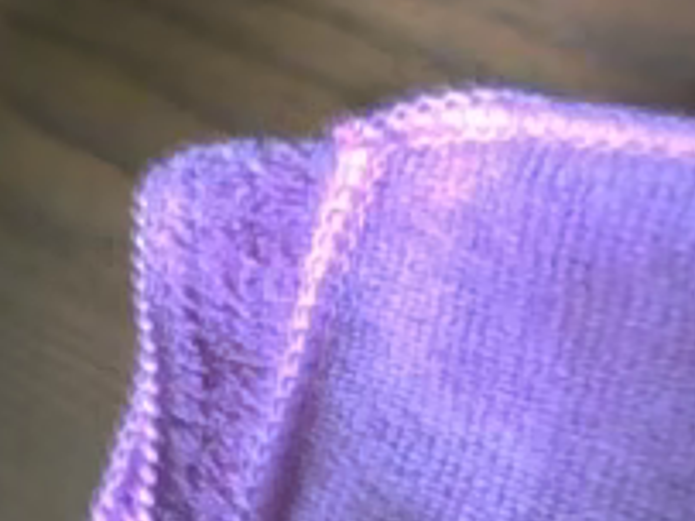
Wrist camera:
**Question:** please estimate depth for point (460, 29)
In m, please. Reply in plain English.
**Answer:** In camera coordinates, point (460, 29) has a depth of 0.184 m.

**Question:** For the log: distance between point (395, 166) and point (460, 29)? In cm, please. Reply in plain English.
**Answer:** Point (395, 166) and point (460, 29) are 6.3 cm apart.

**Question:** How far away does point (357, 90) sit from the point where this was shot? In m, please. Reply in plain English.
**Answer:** Point (357, 90) sits 0.188 m from the camera.

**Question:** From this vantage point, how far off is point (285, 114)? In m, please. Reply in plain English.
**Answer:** From the lens, point (285, 114) is about 0.192 m away.

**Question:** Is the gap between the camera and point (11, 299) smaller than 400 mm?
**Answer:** Yes.

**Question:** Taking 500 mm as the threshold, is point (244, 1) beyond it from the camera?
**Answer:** No.

